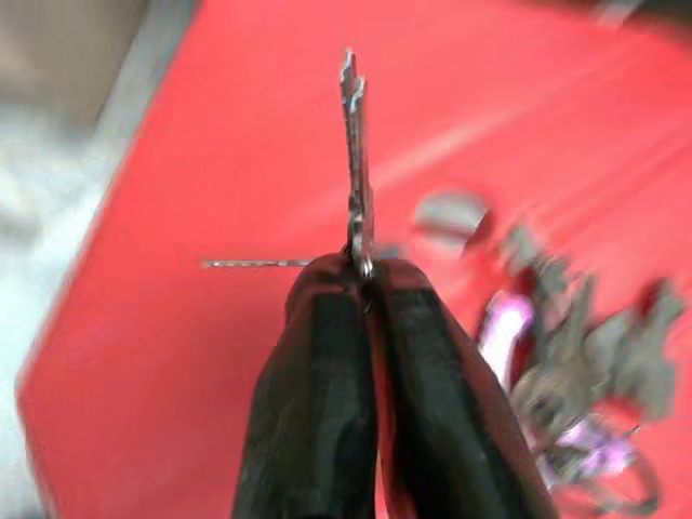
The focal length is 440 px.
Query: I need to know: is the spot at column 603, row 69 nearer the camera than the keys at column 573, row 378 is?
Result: no
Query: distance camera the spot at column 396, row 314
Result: roughly 6.9 centimetres
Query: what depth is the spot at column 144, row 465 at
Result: roughly 12.0 centimetres
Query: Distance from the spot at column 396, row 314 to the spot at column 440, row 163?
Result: roughly 10.5 centimetres
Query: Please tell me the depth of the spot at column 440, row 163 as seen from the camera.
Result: roughly 16.2 centimetres
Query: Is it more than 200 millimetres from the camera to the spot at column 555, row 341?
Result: no
